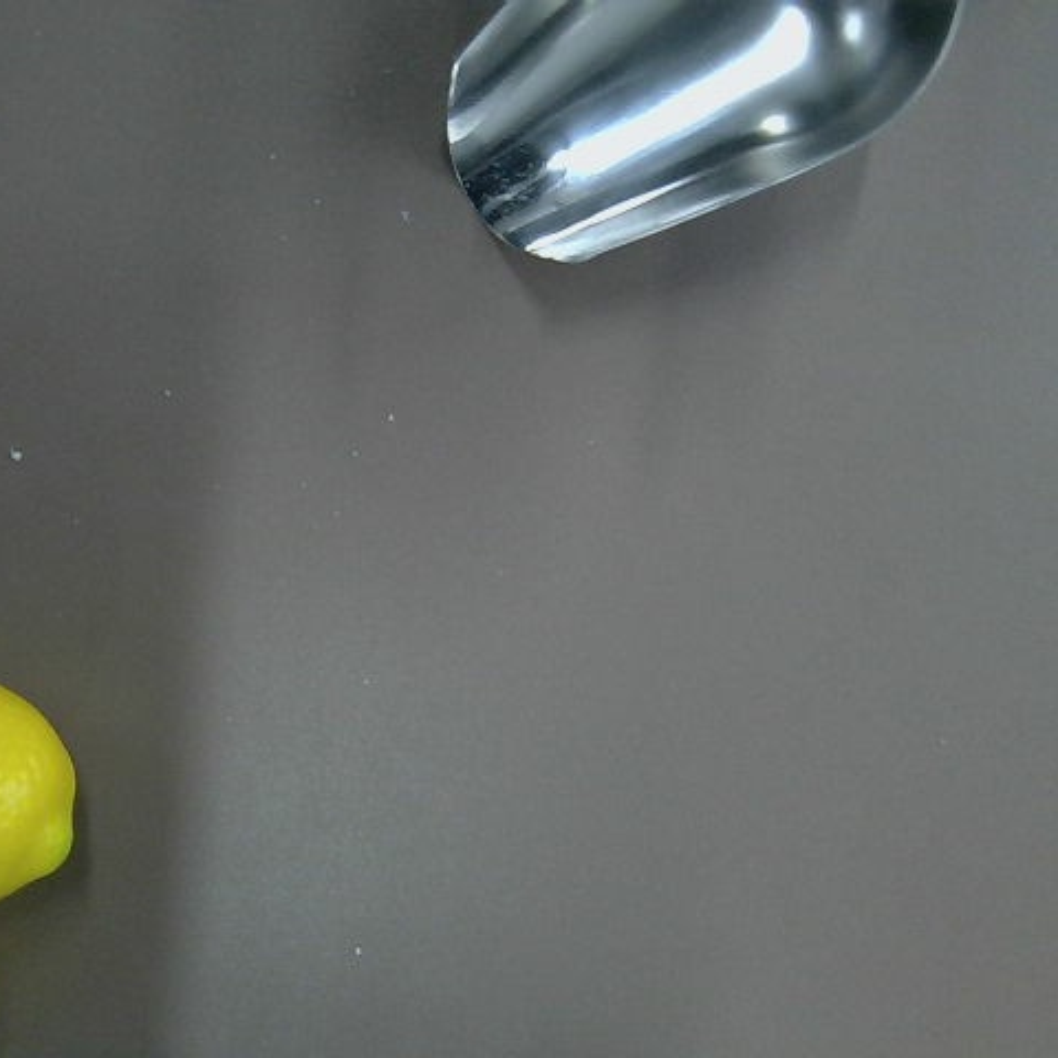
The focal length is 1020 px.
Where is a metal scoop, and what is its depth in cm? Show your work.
Pixel: (605, 120)
Endpoints: (448, 131), (876, 131)
Size in pixels = 876 - 448 = 428 px
True size ≈ 12.1 cm
Distance from the camera = focal length * true size / size in pixels = 1020 * 12.1 / 428 = 28.8 cm
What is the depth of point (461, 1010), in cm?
34.8
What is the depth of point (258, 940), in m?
0.342
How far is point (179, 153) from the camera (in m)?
0.312
